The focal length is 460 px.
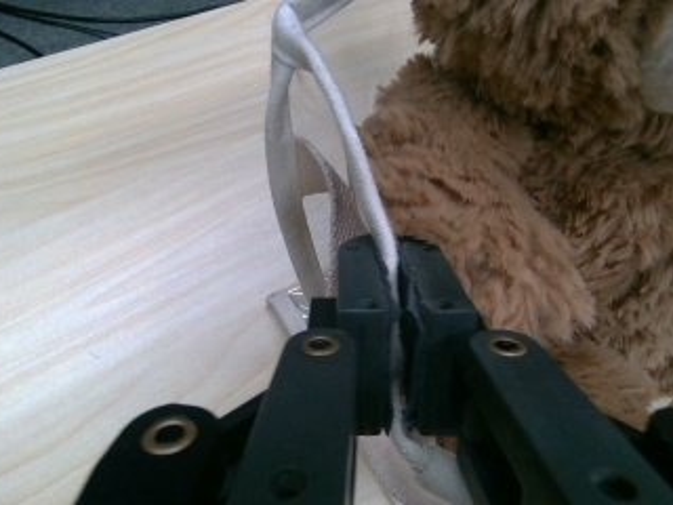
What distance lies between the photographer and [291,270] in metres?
0.270

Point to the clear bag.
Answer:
(316, 135)

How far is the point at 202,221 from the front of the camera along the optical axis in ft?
0.904

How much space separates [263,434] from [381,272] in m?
0.048

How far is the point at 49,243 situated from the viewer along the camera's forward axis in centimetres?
25.8

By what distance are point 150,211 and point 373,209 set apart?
0.671 ft

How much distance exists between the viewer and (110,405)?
22.6cm

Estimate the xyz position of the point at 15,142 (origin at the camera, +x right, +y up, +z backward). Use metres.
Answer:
(-0.196, 0.068, -0.282)

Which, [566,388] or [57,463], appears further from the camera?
[57,463]

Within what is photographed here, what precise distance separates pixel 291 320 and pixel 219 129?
0.141 m

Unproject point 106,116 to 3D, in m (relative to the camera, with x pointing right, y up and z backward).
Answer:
(-0.149, 0.088, -0.299)

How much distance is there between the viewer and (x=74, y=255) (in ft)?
0.841

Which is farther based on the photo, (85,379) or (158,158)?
(158,158)

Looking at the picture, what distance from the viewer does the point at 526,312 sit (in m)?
0.120

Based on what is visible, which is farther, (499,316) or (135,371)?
(135,371)

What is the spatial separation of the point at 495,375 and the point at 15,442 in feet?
0.781

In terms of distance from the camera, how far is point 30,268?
0.820ft

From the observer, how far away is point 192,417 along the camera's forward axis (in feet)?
0.209
